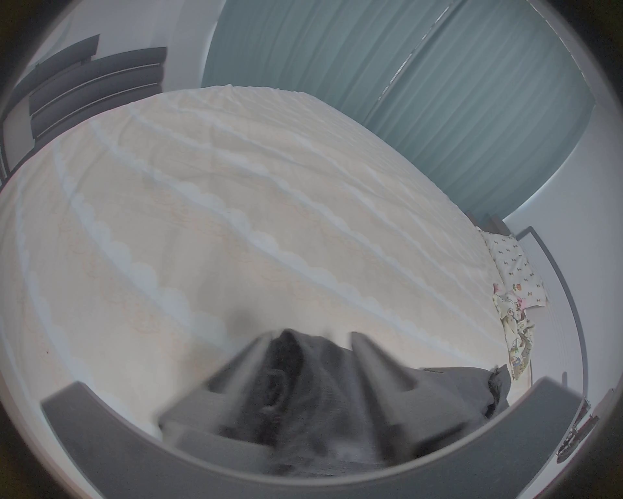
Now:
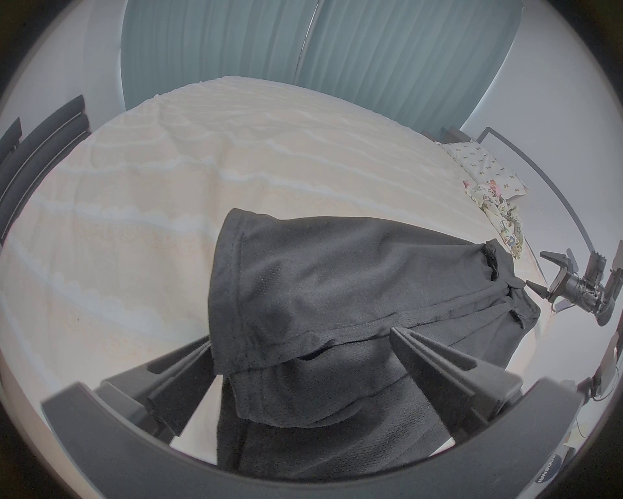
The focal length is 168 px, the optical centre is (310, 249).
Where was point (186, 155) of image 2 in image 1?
[221, 188]
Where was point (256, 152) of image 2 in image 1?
[307, 217]
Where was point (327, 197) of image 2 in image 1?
[368, 315]
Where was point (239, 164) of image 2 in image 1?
[281, 231]
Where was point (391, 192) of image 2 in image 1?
[432, 309]
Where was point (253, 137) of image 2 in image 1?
[309, 190]
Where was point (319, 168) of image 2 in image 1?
[371, 262]
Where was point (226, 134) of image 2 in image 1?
[280, 172]
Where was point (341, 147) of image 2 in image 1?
[399, 231]
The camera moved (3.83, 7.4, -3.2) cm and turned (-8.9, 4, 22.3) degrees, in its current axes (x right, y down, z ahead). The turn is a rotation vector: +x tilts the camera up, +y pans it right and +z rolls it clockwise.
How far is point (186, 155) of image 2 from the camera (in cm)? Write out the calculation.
Same point in image 1: (221, 188)
Lens distortion: too large to triangulate
Depth by eye ≈ 15.9 cm
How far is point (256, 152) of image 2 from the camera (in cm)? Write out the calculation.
Same point in image 1: (307, 217)
Lens distortion: too large to triangulate
Depth by eye ≈ 19.7 cm
